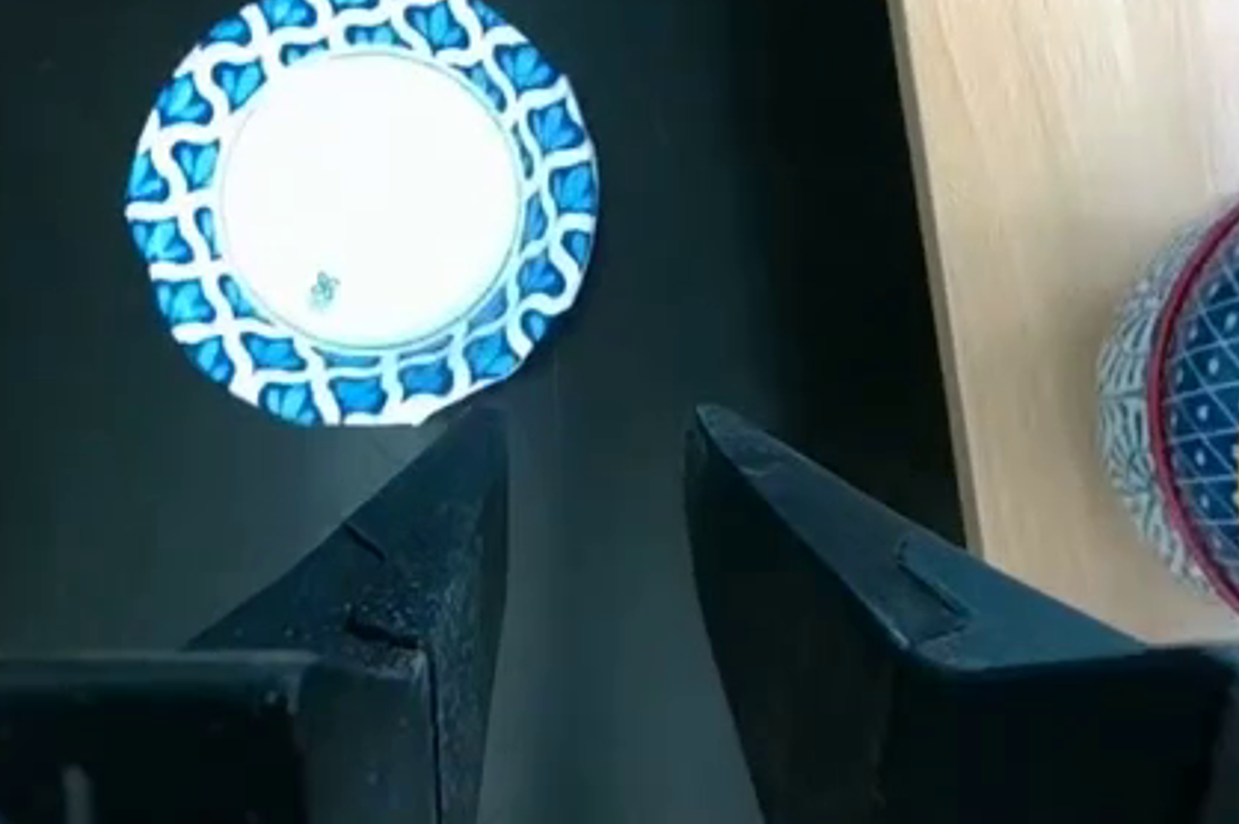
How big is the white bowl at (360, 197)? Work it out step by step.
True size ≈ 18.2 cm
Edge pixels: (198, 364), (523, 39)
Size in pixels = √((523 - 198)² + (364 - 39)²) = 460 px
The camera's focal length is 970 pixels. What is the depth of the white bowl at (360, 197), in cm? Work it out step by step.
Depth = focal length · true size / size in pixels = 970 · 18.2 / 460 = 38.4 cm
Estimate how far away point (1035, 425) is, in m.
0.263
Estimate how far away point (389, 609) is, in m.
0.063
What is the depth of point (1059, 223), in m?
0.266
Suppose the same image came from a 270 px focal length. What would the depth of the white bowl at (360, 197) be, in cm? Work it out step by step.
Depth = focal length · true size / size in pixels = 270 · 18.2 / 460 = 10.7 cm
